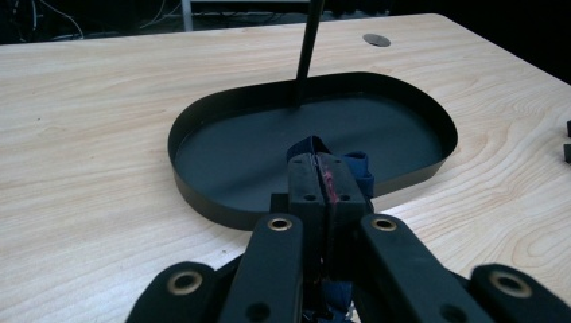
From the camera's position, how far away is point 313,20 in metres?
0.26

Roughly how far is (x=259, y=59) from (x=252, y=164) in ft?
0.65

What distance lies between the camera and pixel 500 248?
25.2 cm

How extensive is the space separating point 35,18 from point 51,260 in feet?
5.45

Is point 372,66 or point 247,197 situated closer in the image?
point 247,197

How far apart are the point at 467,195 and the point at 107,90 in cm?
39.7

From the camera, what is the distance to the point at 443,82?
0.44 metres

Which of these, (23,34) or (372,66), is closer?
(372,66)

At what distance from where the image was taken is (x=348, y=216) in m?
0.08

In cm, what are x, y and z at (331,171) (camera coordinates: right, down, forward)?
(1.5, 0.3, 9.6)

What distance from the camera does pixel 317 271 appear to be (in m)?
0.08

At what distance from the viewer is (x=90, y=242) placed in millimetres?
208

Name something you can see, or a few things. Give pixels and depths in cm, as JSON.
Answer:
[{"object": "thin red strip", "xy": [329, 182], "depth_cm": 8.9}, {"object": "tray", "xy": [202, 202], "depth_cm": 22.0}, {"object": "post", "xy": [306, 54], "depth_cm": 29.0}]

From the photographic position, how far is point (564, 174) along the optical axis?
33.0cm

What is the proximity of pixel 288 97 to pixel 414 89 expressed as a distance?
15.4 cm

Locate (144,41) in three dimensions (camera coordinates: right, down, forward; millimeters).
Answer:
(-196, -168, 403)

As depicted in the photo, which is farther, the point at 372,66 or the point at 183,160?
the point at 372,66

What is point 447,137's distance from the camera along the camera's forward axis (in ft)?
1.06
